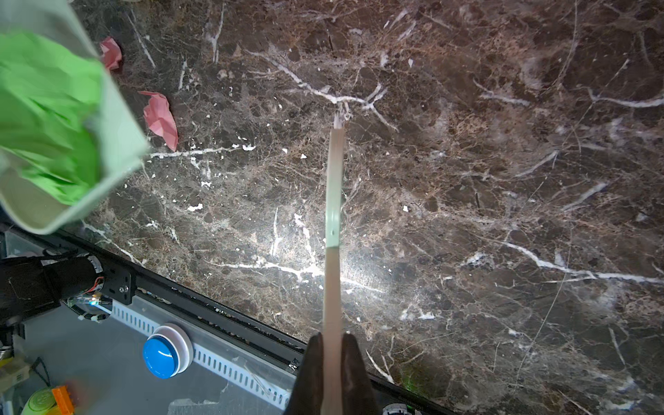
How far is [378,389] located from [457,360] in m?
0.115

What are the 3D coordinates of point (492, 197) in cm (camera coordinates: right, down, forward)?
(18.6, -1.9, 26.4)

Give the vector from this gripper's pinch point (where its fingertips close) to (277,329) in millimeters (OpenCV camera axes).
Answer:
(-82, 120, 278)

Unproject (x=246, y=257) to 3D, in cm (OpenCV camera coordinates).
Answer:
(-13.0, 6.2, 36.7)

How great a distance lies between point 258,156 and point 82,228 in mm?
422

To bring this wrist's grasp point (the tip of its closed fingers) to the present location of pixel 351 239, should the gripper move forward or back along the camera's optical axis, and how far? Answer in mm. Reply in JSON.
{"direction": "forward", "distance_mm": 222}

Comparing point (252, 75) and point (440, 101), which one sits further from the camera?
point (252, 75)

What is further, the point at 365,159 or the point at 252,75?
the point at 252,75

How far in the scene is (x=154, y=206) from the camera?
403mm

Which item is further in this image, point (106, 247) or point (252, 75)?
point (106, 247)

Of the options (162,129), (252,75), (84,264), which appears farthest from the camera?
(84,264)

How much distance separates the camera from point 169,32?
34.5cm

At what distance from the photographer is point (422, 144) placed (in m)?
0.276

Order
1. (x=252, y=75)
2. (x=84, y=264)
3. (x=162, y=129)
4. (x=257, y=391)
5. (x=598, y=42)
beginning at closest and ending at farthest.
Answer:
(x=598, y=42) → (x=252, y=75) → (x=162, y=129) → (x=257, y=391) → (x=84, y=264)

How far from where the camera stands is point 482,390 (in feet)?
0.978

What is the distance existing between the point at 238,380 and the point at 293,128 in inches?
15.89

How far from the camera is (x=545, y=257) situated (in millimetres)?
259

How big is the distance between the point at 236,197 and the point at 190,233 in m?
0.110

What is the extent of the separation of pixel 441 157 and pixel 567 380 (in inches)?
11.12

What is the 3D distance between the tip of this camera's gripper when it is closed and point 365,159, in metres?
0.238

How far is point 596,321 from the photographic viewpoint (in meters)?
0.254

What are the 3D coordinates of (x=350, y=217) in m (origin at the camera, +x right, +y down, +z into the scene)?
(0.028, 0.003, 0.312)

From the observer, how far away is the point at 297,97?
1.010ft

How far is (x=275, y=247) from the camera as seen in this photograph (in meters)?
0.350

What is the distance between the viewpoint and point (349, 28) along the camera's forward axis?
27.9 cm

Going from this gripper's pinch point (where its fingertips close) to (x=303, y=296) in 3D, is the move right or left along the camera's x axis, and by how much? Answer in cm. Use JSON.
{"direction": "left", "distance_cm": 3.7}

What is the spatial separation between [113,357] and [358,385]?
669 mm
